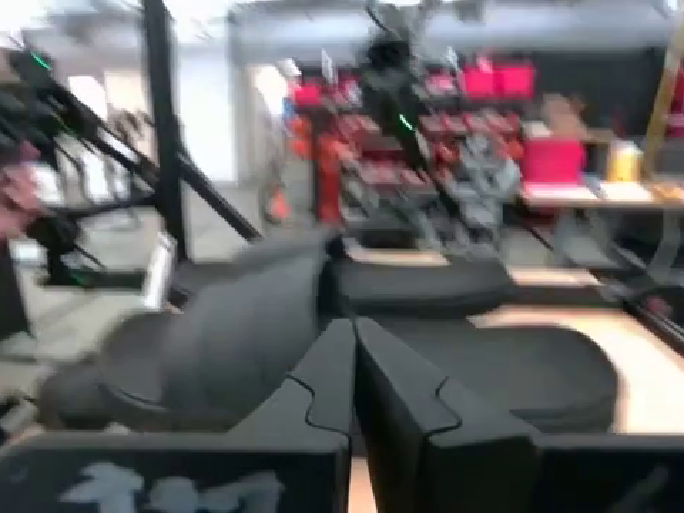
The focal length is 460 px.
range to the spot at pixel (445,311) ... 0.32 m
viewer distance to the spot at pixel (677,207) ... 2.05 m
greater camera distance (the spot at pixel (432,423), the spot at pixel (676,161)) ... The spot at pixel (676,161)
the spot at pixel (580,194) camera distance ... 2.14 m
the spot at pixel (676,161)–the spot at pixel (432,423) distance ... 2.89 m
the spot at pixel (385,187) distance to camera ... 2.30 m
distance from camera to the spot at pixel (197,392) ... 0.19 m
